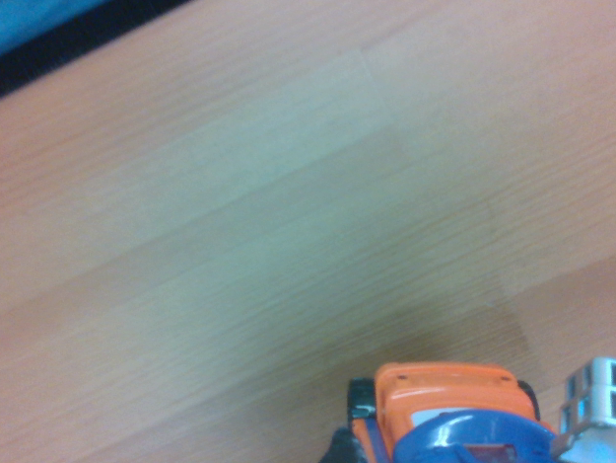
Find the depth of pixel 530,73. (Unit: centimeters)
20.3
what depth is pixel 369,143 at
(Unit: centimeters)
20.2
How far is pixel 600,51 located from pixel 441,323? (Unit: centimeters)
10.6
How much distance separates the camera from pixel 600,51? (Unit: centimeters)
20.2
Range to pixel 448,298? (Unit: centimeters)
20.3
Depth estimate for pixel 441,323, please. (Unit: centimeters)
20.3
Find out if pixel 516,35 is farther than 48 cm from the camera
no
